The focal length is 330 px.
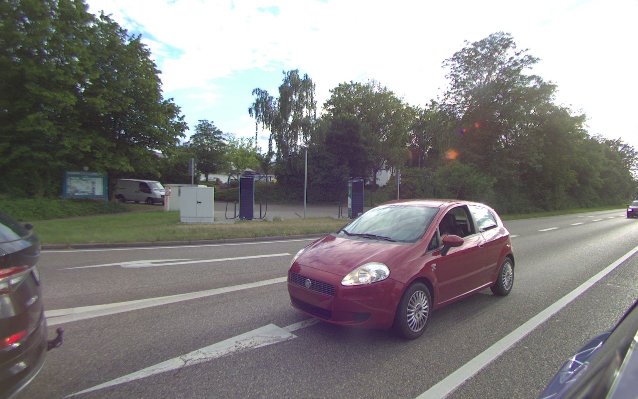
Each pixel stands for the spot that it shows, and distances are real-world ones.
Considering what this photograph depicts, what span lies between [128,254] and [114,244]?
1.40m

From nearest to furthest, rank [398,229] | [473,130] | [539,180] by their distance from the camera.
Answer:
1. [398,229]
2. [473,130]
3. [539,180]

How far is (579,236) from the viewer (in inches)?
499

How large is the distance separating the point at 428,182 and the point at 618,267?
17748 mm

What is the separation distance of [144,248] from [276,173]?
27.2 meters

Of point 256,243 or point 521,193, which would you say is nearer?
point 256,243

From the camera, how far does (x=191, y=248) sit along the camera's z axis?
902cm

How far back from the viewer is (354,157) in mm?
36882

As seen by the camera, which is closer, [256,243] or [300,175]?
[256,243]

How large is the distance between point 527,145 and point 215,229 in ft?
102

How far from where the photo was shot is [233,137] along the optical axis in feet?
238

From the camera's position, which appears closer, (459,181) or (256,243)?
(256,243)

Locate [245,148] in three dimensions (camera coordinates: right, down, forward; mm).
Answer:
(-15037, -9864, 71758)

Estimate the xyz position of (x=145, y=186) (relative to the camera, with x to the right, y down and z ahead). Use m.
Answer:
(-14.53, -0.76, 28.34)

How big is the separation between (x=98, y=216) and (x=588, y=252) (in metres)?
19.5

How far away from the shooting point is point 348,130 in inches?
1529

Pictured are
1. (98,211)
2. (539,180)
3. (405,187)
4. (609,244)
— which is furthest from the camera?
(539,180)

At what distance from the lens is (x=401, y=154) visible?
42.7 meters

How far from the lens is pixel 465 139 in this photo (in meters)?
34.2

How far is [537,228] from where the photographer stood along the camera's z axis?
1591cm

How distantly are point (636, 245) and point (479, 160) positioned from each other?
25765mm

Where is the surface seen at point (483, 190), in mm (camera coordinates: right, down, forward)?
(14372, -474, 28130)

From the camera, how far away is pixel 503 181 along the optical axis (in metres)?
32.1
